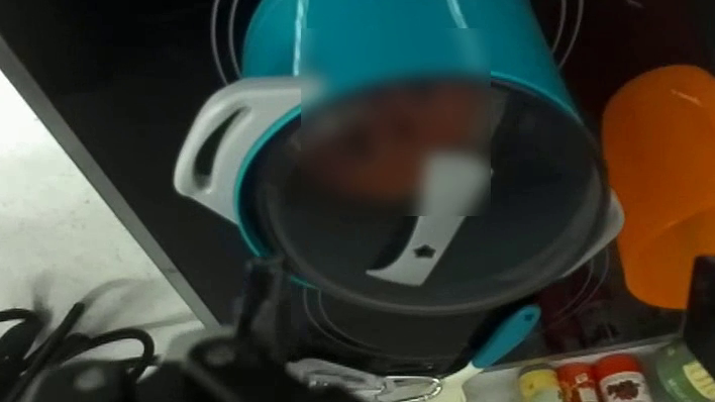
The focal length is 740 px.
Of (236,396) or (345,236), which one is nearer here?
(236,396)

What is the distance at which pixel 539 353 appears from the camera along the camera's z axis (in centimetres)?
51.3

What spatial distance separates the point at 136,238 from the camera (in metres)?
0.375

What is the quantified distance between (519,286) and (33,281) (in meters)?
0.272

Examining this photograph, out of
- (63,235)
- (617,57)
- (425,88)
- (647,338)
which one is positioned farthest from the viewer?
(647,338)

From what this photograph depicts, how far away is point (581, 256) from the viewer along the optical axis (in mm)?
261

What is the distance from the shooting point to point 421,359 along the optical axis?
1.671 feet

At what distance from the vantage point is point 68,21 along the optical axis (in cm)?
26.8

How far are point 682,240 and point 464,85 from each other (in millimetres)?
151

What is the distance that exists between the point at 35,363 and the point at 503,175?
0.257m

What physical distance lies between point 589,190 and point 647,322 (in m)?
0.295

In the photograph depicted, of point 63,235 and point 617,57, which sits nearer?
point 617,57

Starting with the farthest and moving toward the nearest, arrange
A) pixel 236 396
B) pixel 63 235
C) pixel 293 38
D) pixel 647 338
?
pixel 647 338, pixel 63 235, pixel 293 38, pixel 236 396

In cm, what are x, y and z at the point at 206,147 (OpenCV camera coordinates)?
(-4.4, -1.5, 21.3)

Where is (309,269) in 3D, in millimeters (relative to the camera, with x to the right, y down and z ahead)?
(-16, 22, 243)

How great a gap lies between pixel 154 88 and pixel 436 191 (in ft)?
0.452

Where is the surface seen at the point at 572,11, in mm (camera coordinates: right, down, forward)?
(82, -73, 285)

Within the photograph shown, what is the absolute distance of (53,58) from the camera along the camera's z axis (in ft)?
0.920

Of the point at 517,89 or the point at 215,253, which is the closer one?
the point at 517,89

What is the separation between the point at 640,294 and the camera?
0.291 meters

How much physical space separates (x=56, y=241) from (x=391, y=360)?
0.783 feet

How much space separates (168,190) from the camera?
1.140ft

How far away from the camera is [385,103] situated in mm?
197
